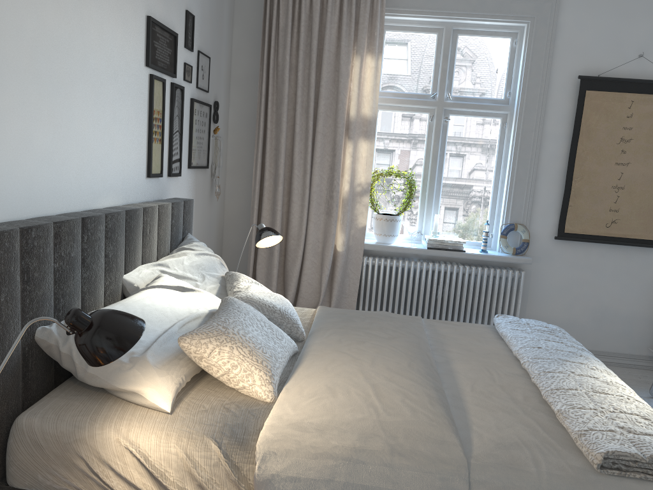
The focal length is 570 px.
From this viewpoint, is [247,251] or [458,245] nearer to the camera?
[458,245]

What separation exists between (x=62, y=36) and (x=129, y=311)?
1005mm

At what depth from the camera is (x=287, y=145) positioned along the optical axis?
399cm

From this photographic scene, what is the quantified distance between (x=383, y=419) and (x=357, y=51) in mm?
2820

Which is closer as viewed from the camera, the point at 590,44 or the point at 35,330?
the point at 35,330

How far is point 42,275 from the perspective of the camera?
174cm

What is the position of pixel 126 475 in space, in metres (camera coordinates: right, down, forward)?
(-0.55, 0.60, 1.56)

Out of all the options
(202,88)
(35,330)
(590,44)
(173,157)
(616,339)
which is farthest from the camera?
(616,339)

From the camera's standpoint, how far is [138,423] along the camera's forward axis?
161 cm

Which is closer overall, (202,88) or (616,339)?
(202,88)

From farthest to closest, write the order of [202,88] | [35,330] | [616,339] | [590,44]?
[616,339] > [590,44] > [202,88] > [35,330]

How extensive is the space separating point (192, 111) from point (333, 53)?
1092mm

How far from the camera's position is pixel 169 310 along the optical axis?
2.12 metres

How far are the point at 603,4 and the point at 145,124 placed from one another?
3.14 metres

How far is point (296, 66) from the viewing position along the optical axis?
154 inches

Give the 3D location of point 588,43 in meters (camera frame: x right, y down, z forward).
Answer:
(1.79, -1.45, 3.87)

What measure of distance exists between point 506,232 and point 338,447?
9.44 ft

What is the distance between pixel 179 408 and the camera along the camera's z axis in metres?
1.72

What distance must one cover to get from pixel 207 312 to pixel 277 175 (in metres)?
1.90

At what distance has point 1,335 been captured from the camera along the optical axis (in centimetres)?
157

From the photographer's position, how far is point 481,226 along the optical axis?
4.25 m

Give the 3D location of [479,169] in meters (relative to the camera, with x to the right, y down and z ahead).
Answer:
(1.14, -0.64, 4.19)

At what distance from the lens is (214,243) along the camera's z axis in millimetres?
4134
